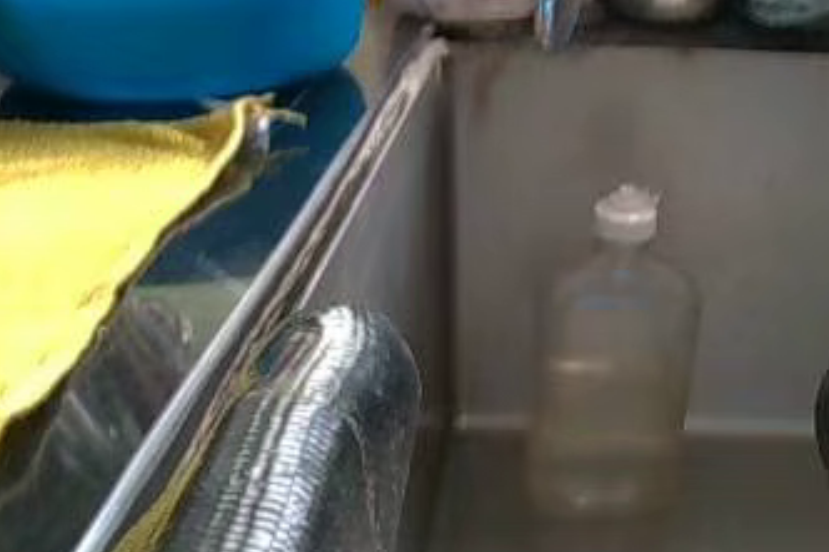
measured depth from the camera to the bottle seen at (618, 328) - 48.7 cm
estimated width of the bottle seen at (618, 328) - 7.7 cm
